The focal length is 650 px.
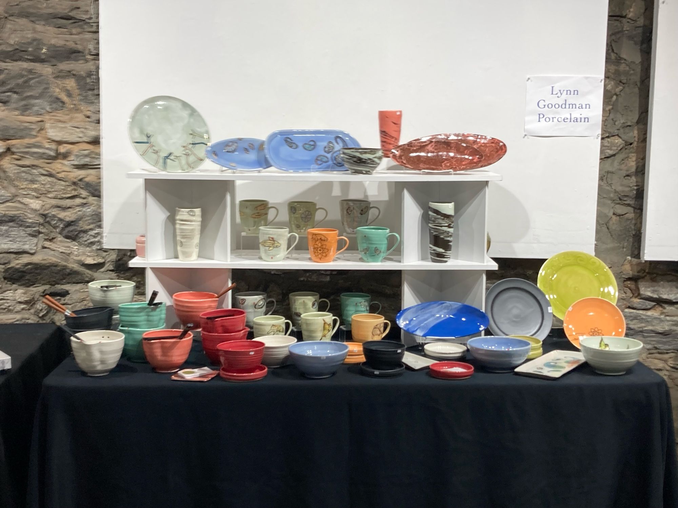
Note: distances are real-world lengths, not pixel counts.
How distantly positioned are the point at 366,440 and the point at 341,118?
3.97ft

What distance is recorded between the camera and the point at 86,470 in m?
1.70

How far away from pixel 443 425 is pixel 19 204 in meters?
1.77

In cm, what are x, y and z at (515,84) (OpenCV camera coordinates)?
(65, -63, 240)

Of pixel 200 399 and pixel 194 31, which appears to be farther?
pixel 194 31

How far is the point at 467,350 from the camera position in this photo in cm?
201

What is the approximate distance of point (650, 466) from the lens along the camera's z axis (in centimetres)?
174

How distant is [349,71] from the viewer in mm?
2389

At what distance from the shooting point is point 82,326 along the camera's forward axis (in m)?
1.90

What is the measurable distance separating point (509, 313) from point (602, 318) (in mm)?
293

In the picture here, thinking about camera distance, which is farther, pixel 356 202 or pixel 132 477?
pixel 356 202

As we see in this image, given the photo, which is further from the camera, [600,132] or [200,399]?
[600,132]

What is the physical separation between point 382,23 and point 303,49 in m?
0.30

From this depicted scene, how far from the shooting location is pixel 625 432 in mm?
1773

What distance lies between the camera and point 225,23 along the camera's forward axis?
2357 millimetres

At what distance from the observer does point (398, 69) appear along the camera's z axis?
2.39 meters

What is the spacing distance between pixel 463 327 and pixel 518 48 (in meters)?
1.07

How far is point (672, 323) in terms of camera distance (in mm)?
2547

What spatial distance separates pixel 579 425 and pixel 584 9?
151cm

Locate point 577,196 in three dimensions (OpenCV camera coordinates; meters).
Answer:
(0.90, -0.22, 2.45)

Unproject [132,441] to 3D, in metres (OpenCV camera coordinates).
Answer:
(-0.54, 0.49, 1.70)
